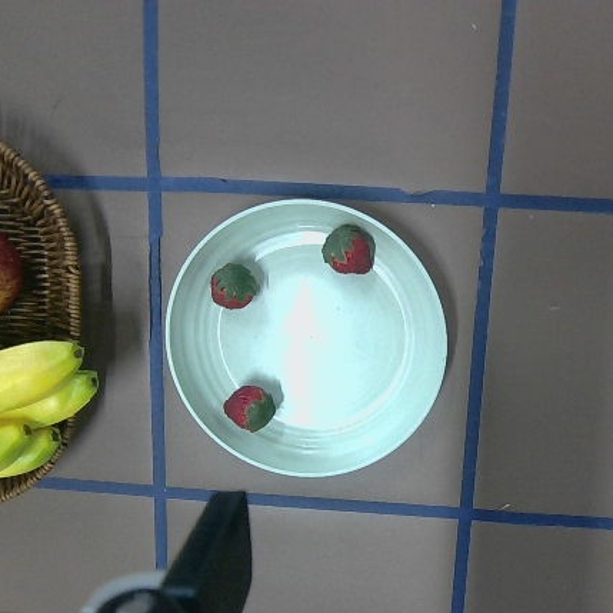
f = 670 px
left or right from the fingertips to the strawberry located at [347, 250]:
left
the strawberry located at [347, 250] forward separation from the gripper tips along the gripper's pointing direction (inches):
12
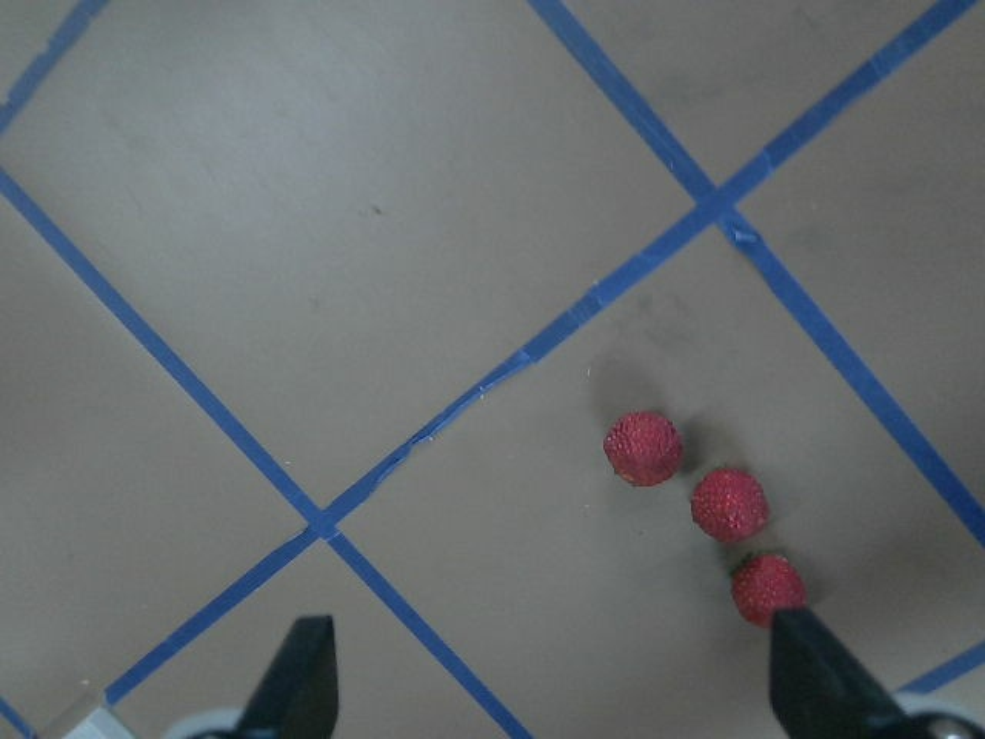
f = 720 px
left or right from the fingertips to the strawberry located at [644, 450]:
right
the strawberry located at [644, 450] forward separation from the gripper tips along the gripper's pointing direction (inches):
5
